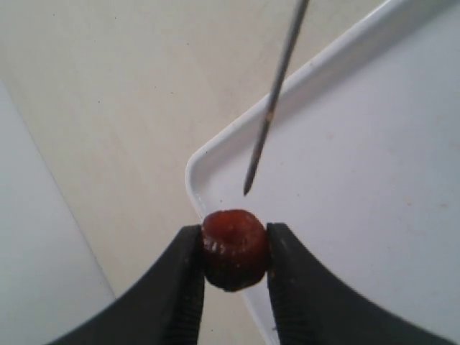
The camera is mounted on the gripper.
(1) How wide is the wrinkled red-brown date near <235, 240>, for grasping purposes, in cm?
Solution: about 1.9 cm
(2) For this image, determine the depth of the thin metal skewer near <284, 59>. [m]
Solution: about 0.216 m
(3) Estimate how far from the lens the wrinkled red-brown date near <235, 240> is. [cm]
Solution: about 10.5 cm
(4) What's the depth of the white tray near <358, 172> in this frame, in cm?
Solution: about 20.4 cm
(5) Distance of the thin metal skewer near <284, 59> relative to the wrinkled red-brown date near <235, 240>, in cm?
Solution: about 14.3 cm
